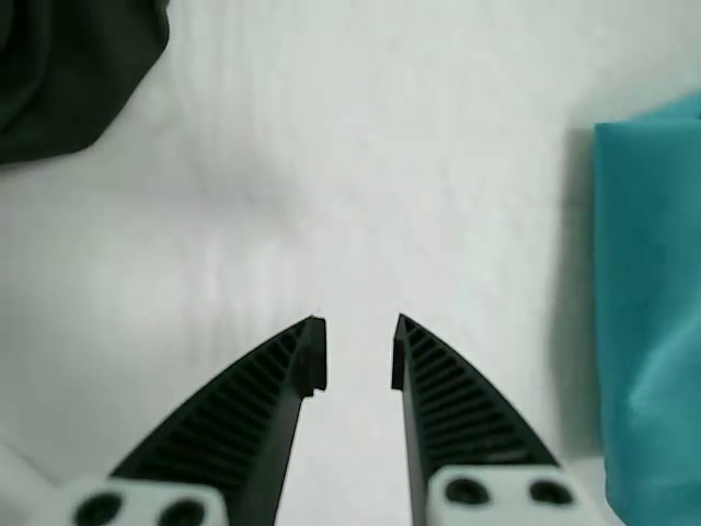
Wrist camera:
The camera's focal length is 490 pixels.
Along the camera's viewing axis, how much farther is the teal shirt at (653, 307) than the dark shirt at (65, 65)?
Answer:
About 2.2 cm
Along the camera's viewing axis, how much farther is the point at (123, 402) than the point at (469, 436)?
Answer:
About 9.6 cm
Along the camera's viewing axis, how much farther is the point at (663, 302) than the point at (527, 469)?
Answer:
About 7.4 cm
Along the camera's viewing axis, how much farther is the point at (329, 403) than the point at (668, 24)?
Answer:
About 4.3 cm
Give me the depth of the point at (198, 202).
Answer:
About 15.8 cm
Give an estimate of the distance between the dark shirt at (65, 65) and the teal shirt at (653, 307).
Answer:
About 18.4 cm
